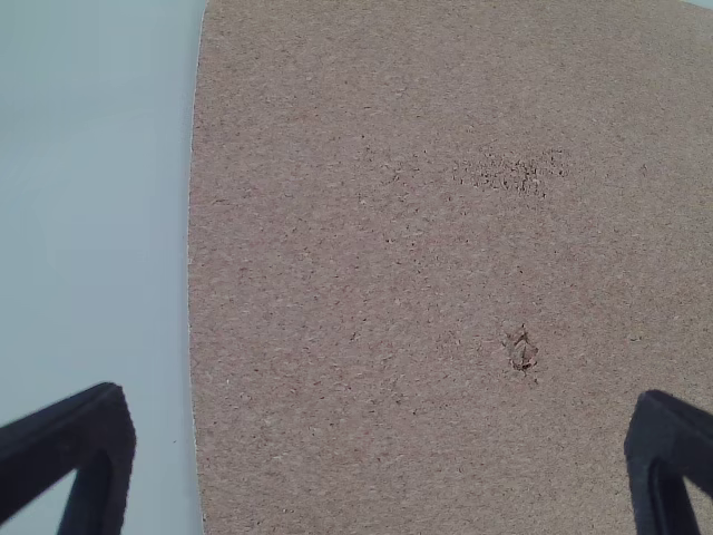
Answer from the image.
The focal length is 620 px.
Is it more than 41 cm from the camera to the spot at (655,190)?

no

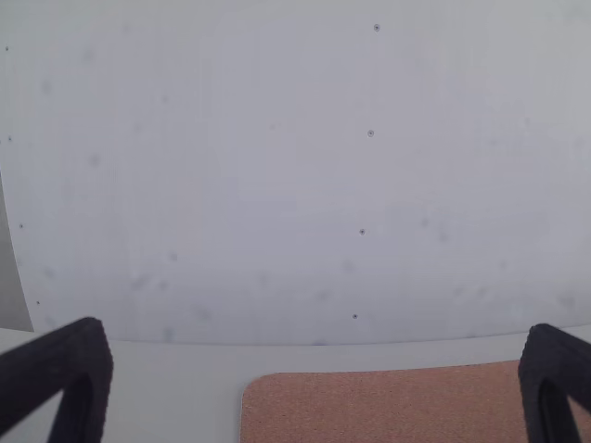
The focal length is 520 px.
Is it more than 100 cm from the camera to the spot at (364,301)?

no

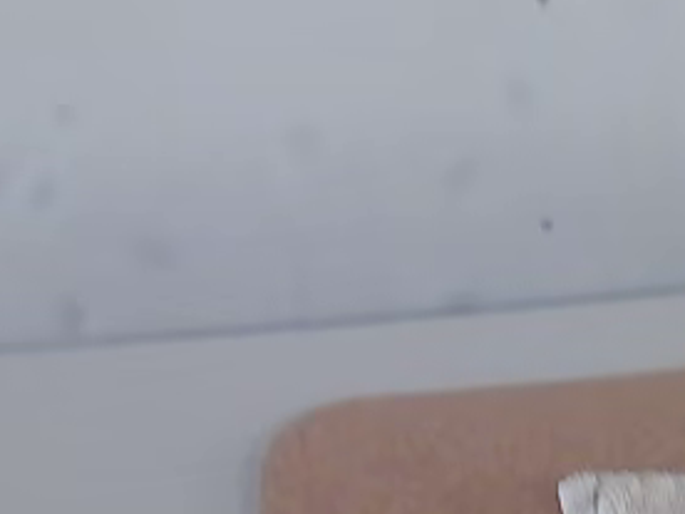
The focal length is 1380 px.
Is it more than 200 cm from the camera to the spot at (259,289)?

no

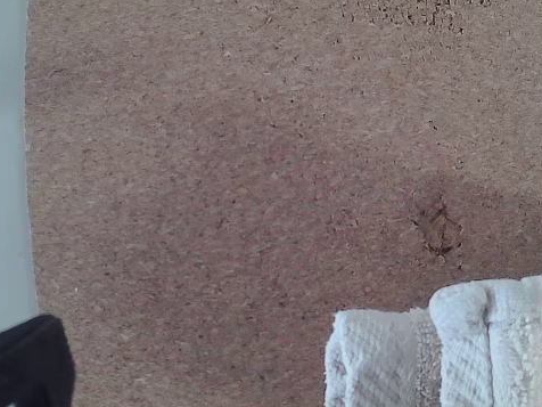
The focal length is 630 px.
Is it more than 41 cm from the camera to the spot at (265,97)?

no

